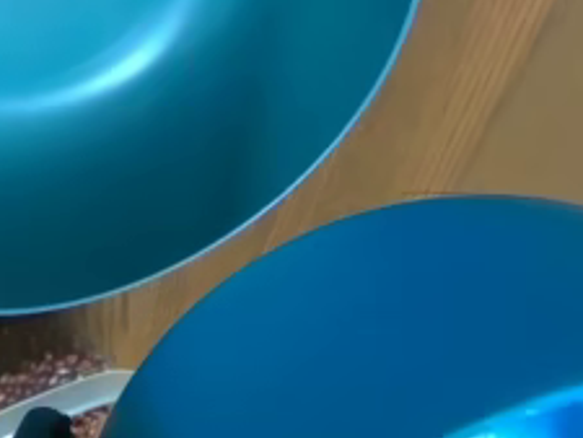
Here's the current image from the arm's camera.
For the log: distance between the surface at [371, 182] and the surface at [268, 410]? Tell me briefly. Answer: Roughly 48.3 centimetres in a straight line.
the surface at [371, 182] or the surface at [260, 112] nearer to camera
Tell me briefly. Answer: The surface at [260, 112], it seems.
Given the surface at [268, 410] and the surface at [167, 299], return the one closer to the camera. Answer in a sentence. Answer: It looks like the surface at [268, 410] is nearer.
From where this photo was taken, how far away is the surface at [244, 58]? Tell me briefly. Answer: 27.8 centimetres or so.
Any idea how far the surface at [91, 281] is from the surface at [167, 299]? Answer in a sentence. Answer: The distance is about 25.7 centimetres.
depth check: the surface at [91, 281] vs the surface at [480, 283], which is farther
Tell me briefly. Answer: The surface at [91, 281].
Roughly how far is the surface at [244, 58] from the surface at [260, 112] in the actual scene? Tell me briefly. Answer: Straight line: 1.9 centimetres.
